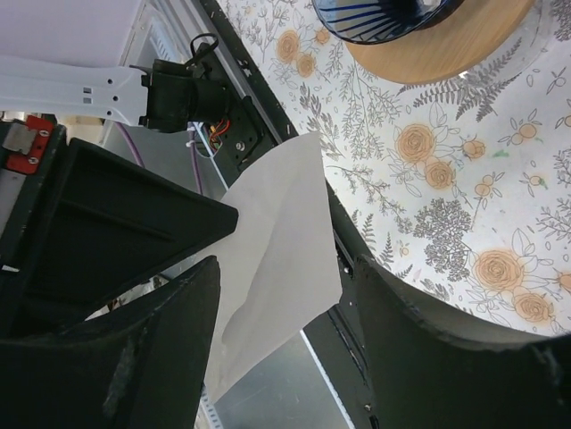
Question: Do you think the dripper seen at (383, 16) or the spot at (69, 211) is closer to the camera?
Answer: spot at (69, 211)

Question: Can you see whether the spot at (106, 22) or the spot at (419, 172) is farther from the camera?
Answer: spot at (106, 22)

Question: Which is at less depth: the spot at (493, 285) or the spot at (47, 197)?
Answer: spot at (47, 197)

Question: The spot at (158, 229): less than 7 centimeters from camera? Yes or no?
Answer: No.

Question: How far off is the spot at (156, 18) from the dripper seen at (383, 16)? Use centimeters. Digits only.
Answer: 57.9

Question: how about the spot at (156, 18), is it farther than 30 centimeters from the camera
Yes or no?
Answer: Yes.

